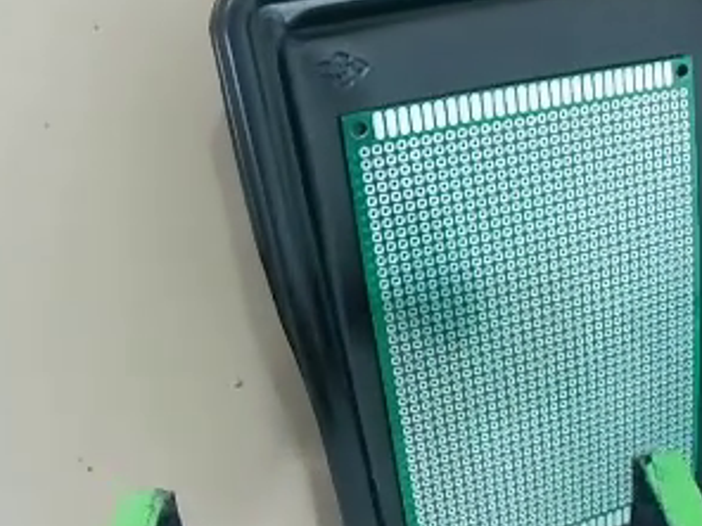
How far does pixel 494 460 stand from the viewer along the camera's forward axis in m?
0.189

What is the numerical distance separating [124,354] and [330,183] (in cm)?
5.2

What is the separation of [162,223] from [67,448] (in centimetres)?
5.1

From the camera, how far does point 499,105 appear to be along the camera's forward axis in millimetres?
163

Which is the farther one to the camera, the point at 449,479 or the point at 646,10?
the point at 449,479

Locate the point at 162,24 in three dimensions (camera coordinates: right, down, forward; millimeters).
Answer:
(-34, -42, 145)

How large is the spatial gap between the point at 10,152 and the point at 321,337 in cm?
6.5

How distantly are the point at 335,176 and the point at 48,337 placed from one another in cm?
6.3

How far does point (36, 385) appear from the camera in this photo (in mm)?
159

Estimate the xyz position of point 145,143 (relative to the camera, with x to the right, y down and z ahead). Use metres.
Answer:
(-0.037, -0.021, 0.151)

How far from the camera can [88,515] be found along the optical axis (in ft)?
0.561

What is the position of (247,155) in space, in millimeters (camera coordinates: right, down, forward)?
(-15, -16, 126)

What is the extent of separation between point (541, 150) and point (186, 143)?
0.230 ft

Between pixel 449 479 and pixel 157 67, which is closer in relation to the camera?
pixel 157 67

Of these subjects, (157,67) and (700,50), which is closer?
(157,67)

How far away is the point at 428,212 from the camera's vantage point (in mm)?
166

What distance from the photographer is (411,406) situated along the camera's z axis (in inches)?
7.04

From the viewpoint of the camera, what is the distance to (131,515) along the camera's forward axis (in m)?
0.131

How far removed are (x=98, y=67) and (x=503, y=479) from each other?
0.125 meters

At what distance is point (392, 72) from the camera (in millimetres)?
156

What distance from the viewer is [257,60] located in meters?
0.121
